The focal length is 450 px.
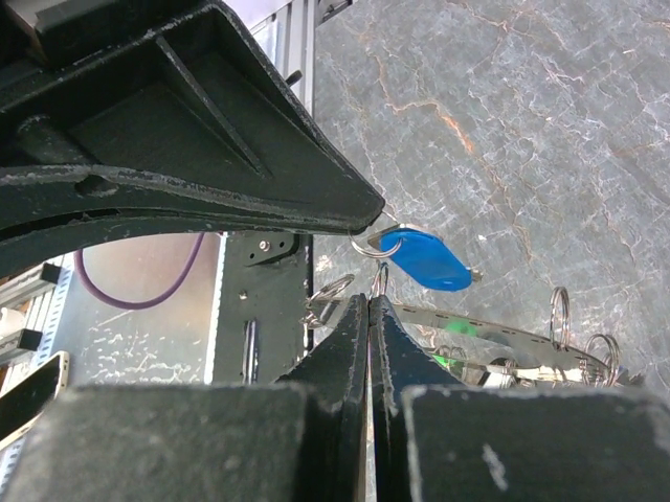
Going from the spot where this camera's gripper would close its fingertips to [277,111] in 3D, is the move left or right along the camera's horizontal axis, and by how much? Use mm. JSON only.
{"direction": "left", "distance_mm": 30}

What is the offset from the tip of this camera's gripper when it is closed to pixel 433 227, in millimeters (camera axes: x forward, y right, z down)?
(212, 69, -36)

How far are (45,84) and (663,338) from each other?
297 mm

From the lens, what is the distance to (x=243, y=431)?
1.27 inches

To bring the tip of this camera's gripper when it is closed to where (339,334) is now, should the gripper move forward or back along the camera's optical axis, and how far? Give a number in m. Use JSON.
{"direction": "back", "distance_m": 0.041}

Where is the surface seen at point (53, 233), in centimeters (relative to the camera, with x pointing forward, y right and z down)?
(13.2, -7.8, -0.5)

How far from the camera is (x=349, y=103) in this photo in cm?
48.7

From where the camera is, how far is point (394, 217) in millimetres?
390

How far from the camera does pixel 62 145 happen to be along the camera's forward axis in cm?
11.5

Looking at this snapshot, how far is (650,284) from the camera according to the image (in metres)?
0.252

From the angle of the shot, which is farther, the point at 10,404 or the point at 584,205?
the point at 10,404

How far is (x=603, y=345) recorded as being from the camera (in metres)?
0.256

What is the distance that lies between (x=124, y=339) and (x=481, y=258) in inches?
17.67

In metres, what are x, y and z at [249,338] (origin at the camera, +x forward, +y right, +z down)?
(0.434, -0.079, 0.082)

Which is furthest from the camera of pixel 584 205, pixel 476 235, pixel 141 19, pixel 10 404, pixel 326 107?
pixel 10 404

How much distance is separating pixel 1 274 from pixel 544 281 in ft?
0.923

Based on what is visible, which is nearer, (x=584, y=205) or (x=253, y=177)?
(x=253, y=177)

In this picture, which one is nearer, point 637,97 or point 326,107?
point 637,97

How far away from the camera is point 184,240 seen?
1.884ft

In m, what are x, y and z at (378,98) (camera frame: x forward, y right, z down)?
(0.462, 0.045, -0.156)

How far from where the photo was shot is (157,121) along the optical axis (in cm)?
13.4

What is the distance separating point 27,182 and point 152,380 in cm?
44.3

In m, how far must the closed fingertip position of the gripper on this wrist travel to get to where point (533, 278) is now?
0.192

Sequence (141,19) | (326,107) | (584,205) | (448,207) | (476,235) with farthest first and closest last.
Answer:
(326,107)
(448,207)
(476,235)
(584,205)
(141,19)

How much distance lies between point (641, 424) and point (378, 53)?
51.3cm

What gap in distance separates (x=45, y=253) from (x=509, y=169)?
303 mm

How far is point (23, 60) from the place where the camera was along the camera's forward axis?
115 mm
